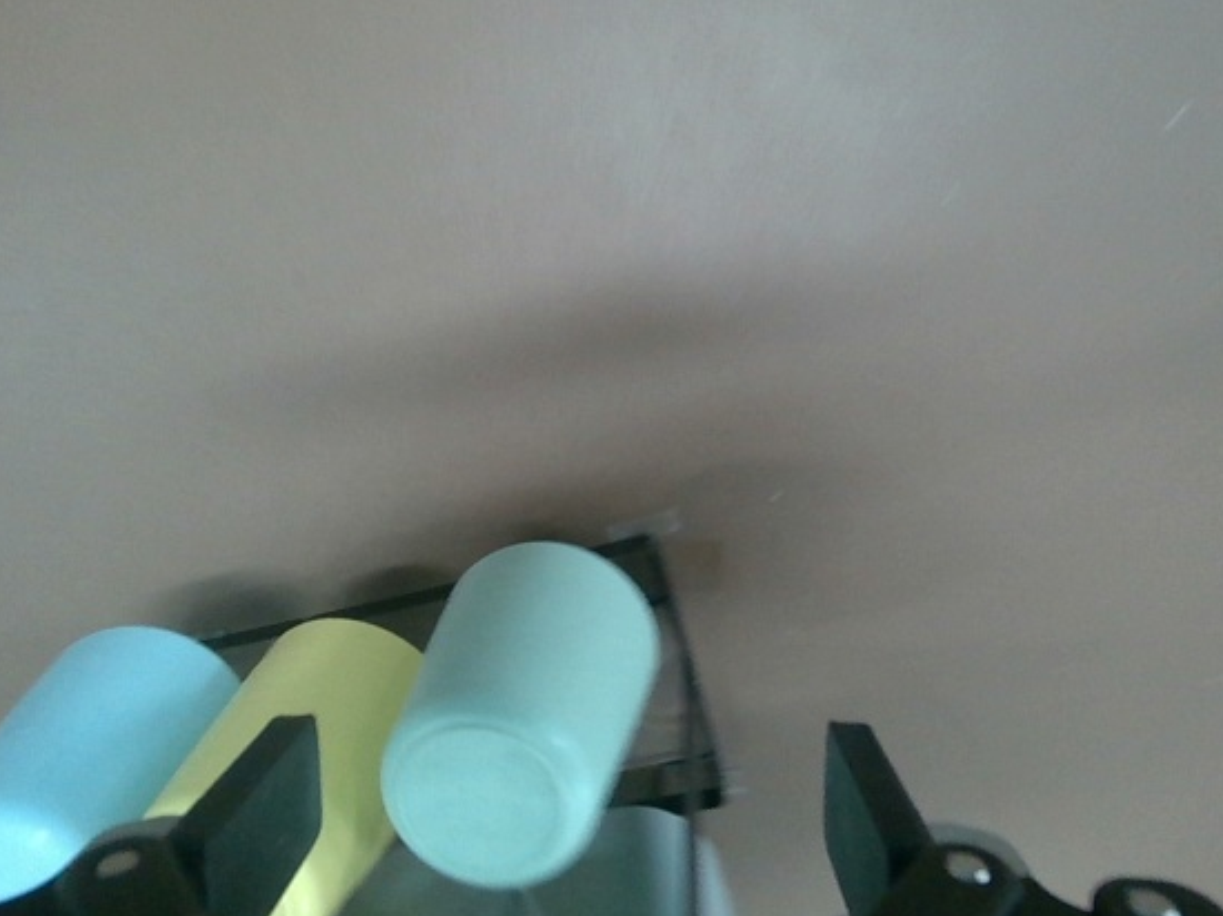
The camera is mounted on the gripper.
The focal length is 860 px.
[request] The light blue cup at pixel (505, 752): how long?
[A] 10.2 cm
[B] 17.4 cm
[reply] A
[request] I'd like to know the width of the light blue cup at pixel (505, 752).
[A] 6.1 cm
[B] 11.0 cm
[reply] A
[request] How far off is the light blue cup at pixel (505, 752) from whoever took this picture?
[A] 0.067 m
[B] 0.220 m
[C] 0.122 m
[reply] B
